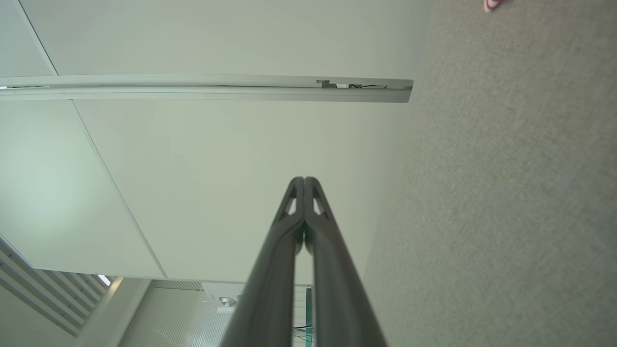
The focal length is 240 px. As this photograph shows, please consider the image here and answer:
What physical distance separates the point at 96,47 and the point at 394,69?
2.564 feet

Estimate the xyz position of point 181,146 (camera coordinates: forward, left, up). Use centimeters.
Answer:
(76.6, 40.6, 7.5)

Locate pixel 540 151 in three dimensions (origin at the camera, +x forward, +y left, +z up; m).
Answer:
(0.141, -0.146, 0.011)

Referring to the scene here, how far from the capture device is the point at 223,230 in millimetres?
1001

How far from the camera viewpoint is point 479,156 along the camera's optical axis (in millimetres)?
193

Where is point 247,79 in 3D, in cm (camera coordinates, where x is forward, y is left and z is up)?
(63.9, 16.0, 24.3)

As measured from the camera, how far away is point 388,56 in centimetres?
59.4

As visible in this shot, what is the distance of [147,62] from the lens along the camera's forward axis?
0.62m

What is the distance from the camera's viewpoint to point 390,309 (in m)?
0.40

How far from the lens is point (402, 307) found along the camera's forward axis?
1.118ft

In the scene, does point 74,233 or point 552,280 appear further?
point 74,233

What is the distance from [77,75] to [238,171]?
0.53 metres

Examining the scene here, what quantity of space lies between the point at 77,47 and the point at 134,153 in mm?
331

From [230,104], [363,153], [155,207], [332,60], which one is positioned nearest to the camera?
[332,60]

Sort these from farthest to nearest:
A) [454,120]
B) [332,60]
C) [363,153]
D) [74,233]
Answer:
1. [74,233]
2. [363,153]
3. [332,60]
4. [454,120]

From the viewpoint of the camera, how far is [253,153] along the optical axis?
774mm

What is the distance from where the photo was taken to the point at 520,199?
0.15 metres

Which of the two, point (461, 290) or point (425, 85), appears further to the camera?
point (425, 85)

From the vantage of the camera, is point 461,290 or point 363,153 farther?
point 363,153

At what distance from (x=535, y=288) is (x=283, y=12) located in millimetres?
629

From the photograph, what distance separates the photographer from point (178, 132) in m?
0.74

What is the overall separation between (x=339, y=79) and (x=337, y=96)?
0.04 meters

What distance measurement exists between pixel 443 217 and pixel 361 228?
30.10 inches
